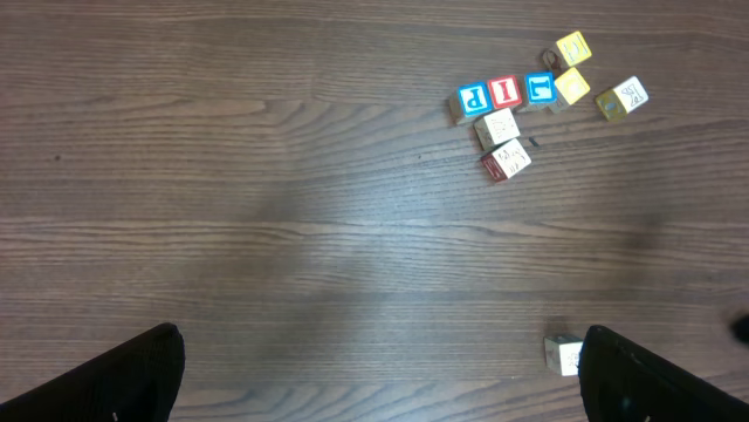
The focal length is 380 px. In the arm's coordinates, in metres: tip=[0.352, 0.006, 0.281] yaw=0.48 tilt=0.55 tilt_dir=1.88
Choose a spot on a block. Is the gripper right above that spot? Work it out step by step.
Block: pixel (497, 129)
Where the gripper would land: (343, 270)
Error right in the image ~ 0.149 m
Error up in the image ~ 0.140 m
Image right, in the arm's axes = (cos(yaw), sin(yaw)) = (cos(0.48), sin(0.48)) = (0.887, 0.462)
Image up, in the arm's axes = (-sin(yaw), cos(yaw)) = (-0.462, 0.887)
Move = error right * image right + error up * image up = 0.149 * (0.887, 0.462) + 0.140 * (-0.462, 0.887) = (0.067, 0.193) m
New position = tip + move = (0.352, 0.006) + (0.067, 0.193) = (0.419, 0.199) m
Length of the move = sqrt(0.067**2 + 0.193**2) = 0.204 m
Lined up (within 0.02 m)? 0.204 >= 0.02, so no
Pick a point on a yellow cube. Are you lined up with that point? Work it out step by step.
Yellow cube: pixel (570, 52)
Where the gripper would land: (343, 270)
Error right in the image ~ 0.228 m
Error up in the image ~ 0.225 m
Image right, in the arm's axes = (cos(yaw), sin(yaw)) = (cos(0.48), sin(0.48)) = (0.887, 0.462)
Image up, in the arm's axes = (-sin(yaw), cos(yaw)) = (-0.462, 0.887)
Move = error right * image right + error up * image up = 0.228 * (0.887, 0.462) + 0.225 * (-0.462, 0.887) = (0.098, 0.305) m
New position = tip + move = (0.352, 0.006) + (0.098, 0.305) = (0.450, 0.311) m
Length of the move = sqrt(0.098**2 + 0.305**2) = 0.320 m
Lined up (within 0.02 m)? 0.320 >= 0.02, so no
